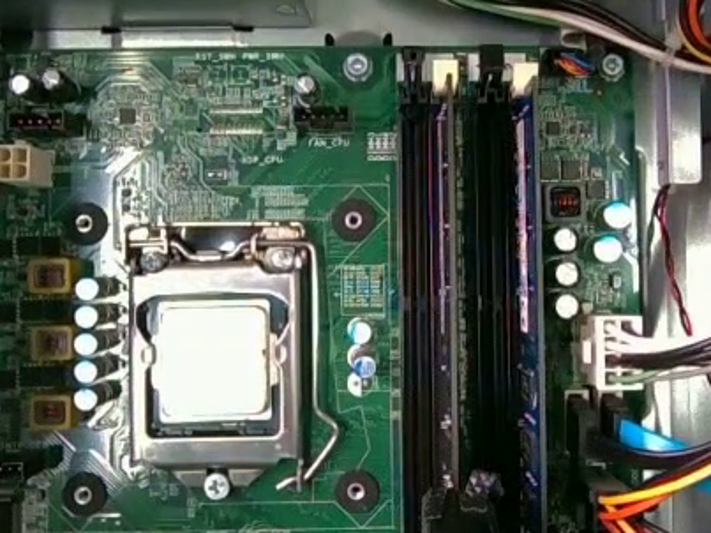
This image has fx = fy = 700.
Which lies at the greater depth: the spot at (696, 193) or the spot at (454, 62)?
spot at (696, 193)
does the spot at (478, 193) sit closer to the lens than the spot at (651, 442) does
nope
What's the z-distance of the spot at (237, 180) from the camera? (Unit: inches) Number only.
7.9
